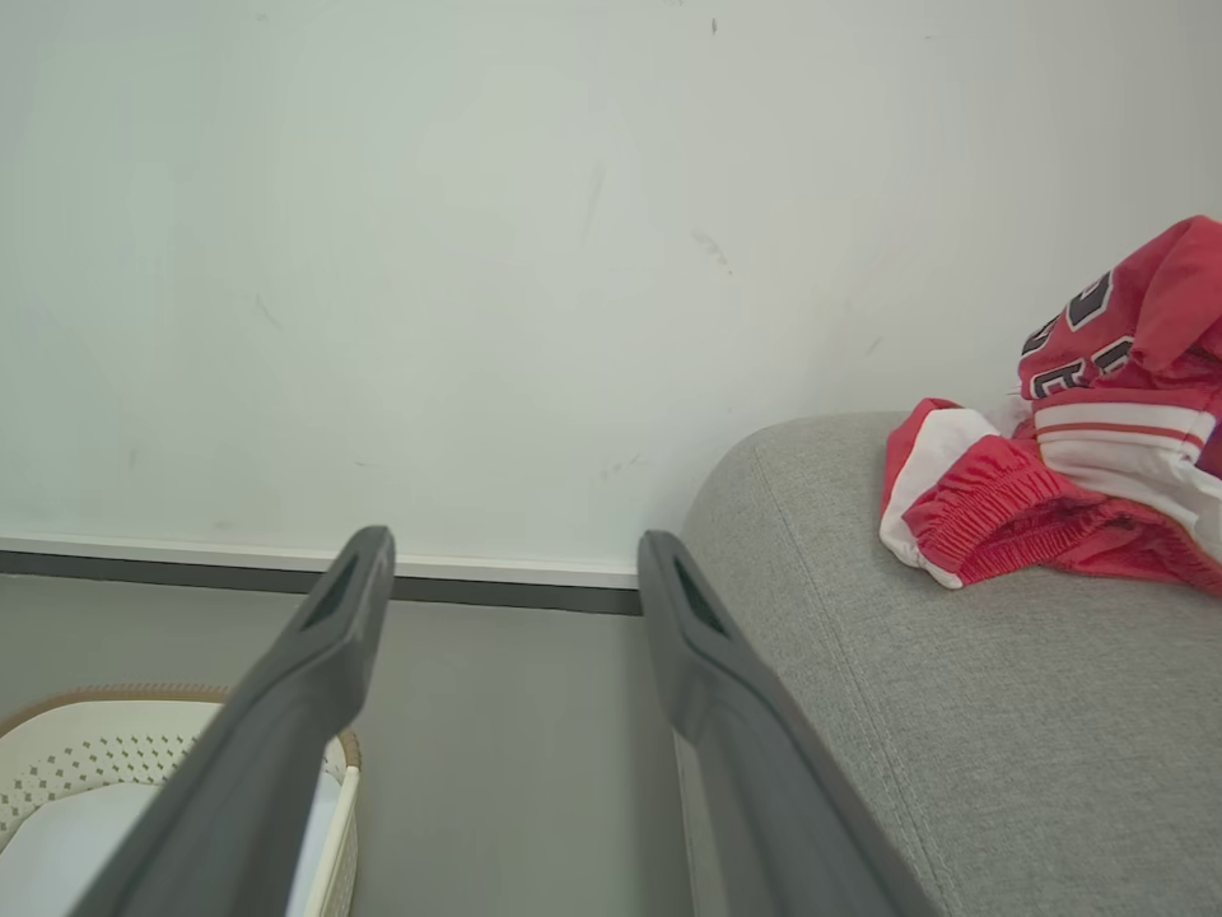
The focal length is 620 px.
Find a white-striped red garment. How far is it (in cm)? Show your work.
Location: (973, 510)
Edge pixels: (1109, 576), (1132, 253)
Apparent size = √((1132 − 1109)² + (576 − 253)²) = 324 px
Physical size ≈ 14.1 cm
Depth = focal length × physical size ÷ apparent size = 620 × 14.1 ÷ 324 = 27.0 cm
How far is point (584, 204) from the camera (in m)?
0.53
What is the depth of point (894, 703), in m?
0.26
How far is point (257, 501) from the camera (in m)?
0.74
